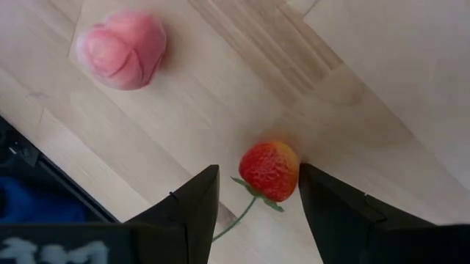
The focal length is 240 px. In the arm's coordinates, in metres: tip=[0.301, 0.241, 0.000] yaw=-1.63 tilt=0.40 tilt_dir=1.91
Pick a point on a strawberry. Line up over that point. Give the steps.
Strawberry: at (269, 170)
Spot straight below the gripper: (258, 173)
Error right in the image ≈ 0.007 m
Error up in the image ≈ 0.011 m
Image right, in the arm's axes = (cos(yaw), sin(yaw)) = (cos(-1.63), sin(-1.63)) = (-0.059, -0.998)
Image up, in the arm's axes = (-sin(yaw), cos(yaw)) = (0.998, -0.059)
Move = error right * image right + error up * image up = 0.007 * (-0.059, -0.998) + 0.011 * (0.998, -0.059) = (0.011, -0.008) m
Goal = tip + move = (0.301, 0.241) + (0.011, -0.008) = (0.312, 0.233) m
Distance to move = sqrt(0.011^2 + (-0.008)^2) = 0.014 m
Lined up already (within 0.02 m)? 0.014 < 0.02, so yes
